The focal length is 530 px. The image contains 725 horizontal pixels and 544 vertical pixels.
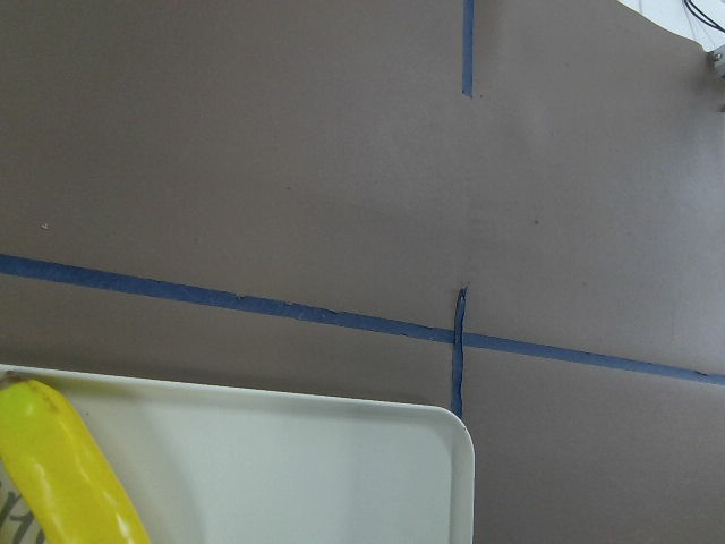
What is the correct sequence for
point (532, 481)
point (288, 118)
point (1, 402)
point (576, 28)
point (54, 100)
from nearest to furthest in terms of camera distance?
point (1, 402), point (54, 100), point (288, 118), point (532, 481), point (576, 28)

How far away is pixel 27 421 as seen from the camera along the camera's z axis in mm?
239

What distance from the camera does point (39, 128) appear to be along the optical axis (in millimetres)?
290

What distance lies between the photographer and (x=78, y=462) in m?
0.244

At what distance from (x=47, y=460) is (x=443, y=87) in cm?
37.2

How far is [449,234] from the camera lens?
407 mm

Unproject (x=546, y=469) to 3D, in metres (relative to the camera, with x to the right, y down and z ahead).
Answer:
(0.142, 0.151, 0.407)

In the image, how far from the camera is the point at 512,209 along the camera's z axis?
0.443 metres

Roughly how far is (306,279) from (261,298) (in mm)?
33

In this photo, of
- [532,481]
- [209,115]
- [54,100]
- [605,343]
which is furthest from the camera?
[605,343]

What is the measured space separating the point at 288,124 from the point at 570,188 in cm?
27.0

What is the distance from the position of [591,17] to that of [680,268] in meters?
0.274

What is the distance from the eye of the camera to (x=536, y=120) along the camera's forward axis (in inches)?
18.78

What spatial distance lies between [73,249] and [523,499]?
0.348 m

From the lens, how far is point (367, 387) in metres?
0.351

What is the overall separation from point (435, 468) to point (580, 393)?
0.518 ft

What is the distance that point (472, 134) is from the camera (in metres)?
0.438

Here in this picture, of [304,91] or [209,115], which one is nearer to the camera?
[209,115]

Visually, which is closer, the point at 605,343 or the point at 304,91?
the point at 304,91

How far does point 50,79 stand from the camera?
0.298m

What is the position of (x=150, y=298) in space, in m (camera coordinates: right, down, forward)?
(-0.121, 0.014, 0.300)

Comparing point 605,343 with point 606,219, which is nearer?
point 605,343

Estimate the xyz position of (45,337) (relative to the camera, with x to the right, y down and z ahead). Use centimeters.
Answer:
(-16.5, 3.2, 27.4)
